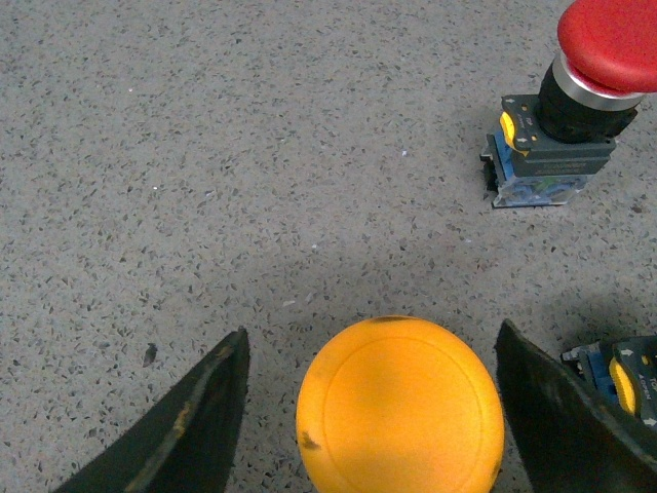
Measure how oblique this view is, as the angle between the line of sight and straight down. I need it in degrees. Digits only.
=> 26
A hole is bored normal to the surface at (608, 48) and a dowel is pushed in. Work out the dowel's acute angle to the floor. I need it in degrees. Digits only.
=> 83
